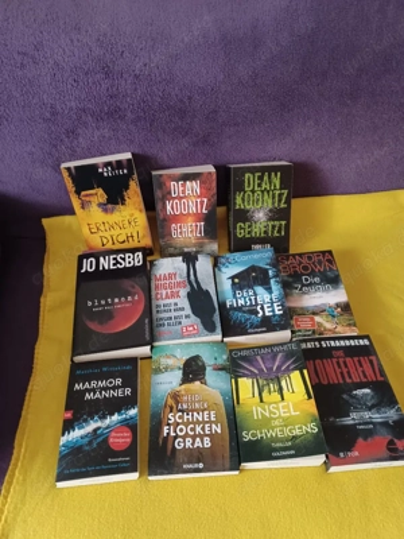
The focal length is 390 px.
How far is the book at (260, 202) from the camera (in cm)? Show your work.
Edges: (260, 162), (260, 248)
Actual span ≈ 17.2 cm
Span in pixels = 248 − 162 = 86 px
Distance from the camera = focal length × actual span ÷ span in pixels = 390 × 17.2 ÷ 86 = 78.0 cm
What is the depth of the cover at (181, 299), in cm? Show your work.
Edges: (186, 253), (186, 342)
Actual span ≈ 16.8 cm
Span in pixels = 342 − 253 = 89 px
Distance from the camera = focal length × actual span ÷ span in pixels = 390 × 16.8 ÷ 89 = 73.6 cm
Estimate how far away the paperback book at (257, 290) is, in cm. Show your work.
Edges: (246, 251), (258, 343)
Actual span ≈ 17.6 cm
Span in pixels = √((258 − 246)² + (343 − 251)²) = 93 px
Distance from the camera = focal length × actual span ÷ span in pixels = 390 × 17.6 ÷ 93 = 73.8 cm
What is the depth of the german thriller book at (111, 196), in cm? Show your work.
Edges: (96, 157), (118, 248)
Actual span ≈ 18.1 cm
Span in pixels = √((118 − 96)² + (248 − 157)²) = 94 px
Distance from the camera = focal length × actual span ÷ span in pixels = 390 × 18.1 ÷ 94 = 75.1 cm
